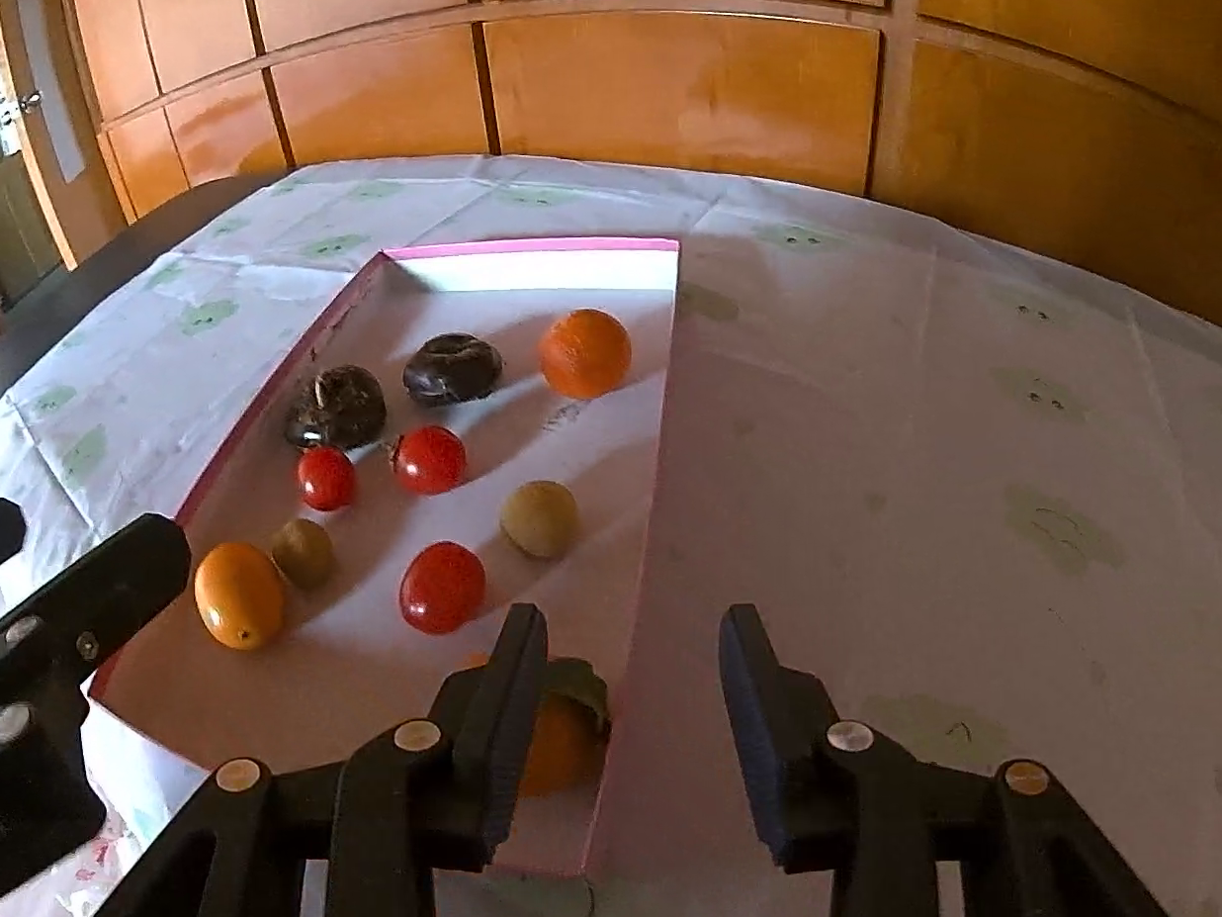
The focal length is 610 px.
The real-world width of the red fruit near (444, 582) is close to 2.7 cm.
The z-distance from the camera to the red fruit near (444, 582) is 18.1 cm.
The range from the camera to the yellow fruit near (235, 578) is 17.2 cm.
